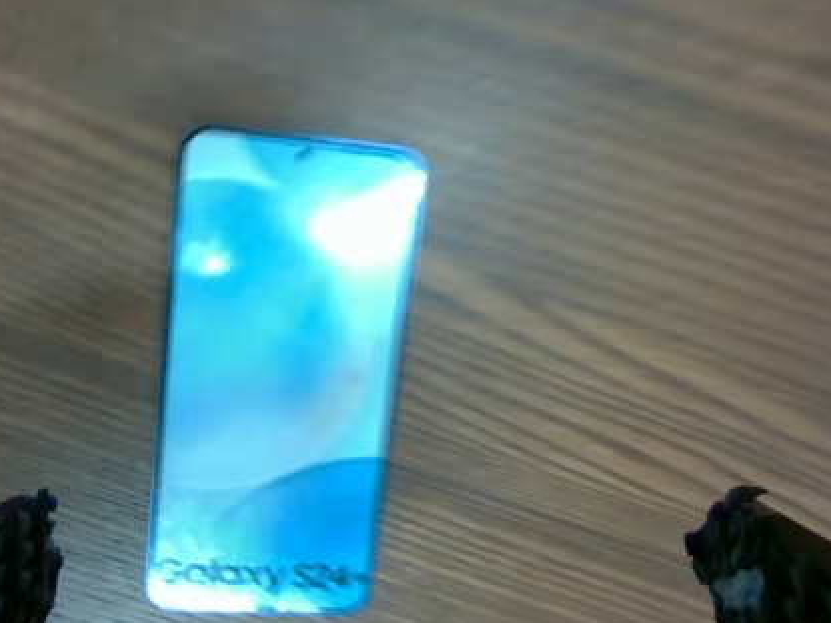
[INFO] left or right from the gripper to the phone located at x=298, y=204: left
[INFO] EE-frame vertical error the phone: up: 1.2 cm
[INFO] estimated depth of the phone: 20.2 cm
